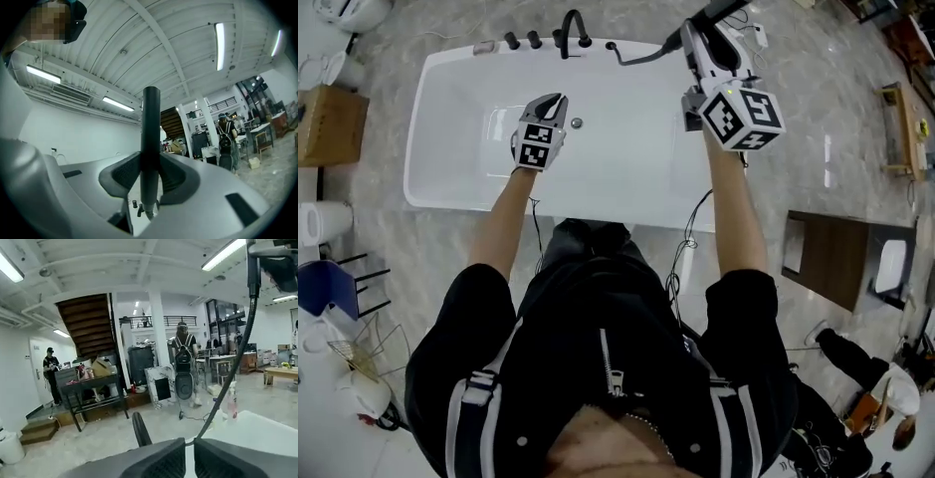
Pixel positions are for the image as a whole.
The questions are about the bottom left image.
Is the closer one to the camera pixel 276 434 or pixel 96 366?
pixel 276 434

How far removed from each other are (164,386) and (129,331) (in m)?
2.331

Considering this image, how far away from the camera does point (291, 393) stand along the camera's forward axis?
1.265m

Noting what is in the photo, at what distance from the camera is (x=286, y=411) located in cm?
90.8

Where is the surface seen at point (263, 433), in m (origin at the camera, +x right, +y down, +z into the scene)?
(0.644, 0.424, 0.403)

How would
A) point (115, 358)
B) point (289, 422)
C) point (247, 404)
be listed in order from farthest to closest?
1. point (115, 358)
2. point (247, 404)
3. point (289, 422)

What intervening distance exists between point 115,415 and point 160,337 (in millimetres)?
1897

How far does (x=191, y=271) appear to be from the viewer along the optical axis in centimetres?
241.1

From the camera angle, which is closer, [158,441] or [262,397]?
[158,441]

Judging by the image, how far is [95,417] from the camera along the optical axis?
237.6 centimetres

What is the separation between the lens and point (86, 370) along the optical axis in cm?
240.7

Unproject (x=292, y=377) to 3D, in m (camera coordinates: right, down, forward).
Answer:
(2.611, 0.220, 1.237)

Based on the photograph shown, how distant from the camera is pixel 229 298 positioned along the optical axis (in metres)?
3.241

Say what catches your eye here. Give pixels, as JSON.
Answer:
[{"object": "hose", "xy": [239, 361]}]

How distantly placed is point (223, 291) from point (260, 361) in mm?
3247

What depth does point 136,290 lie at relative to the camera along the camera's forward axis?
2797 mm

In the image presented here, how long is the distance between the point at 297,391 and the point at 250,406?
1347mm

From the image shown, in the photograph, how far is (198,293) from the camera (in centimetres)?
302.6
